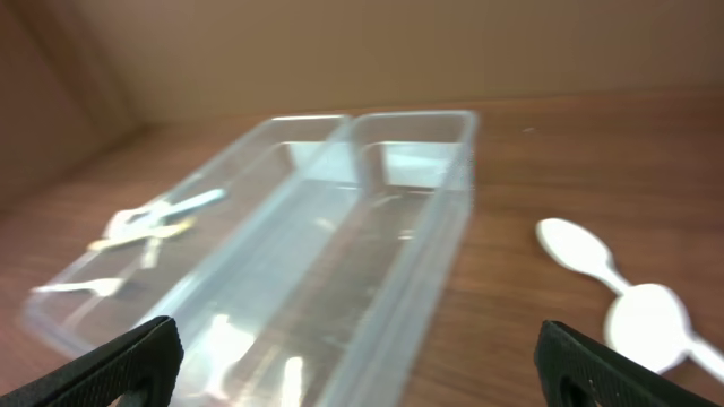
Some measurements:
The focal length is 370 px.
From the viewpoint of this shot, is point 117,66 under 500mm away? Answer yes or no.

No.

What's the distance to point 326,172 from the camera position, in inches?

Roughly 16.8in.

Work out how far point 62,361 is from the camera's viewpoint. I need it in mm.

347mm or so.

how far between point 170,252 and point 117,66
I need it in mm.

About 704mm, straight-line.

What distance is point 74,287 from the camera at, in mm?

Approximately 440mm.

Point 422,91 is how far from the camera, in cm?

Approximately 61.8cm.

